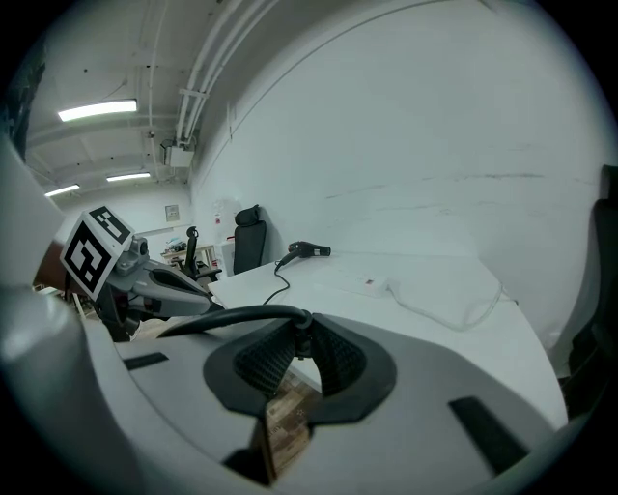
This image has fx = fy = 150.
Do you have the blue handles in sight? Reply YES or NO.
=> NO
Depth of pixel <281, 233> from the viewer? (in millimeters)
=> 1099
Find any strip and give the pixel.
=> <372, 282>
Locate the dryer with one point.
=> <309, 251>
